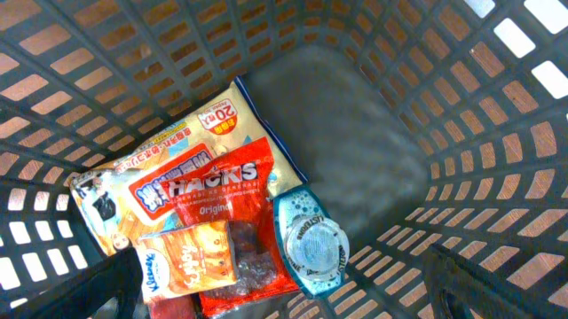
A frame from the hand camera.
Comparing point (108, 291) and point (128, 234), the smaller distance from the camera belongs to point (108, 291).
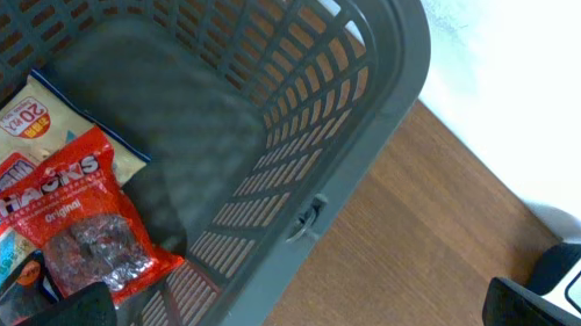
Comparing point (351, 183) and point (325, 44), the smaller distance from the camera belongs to point (351, 183).
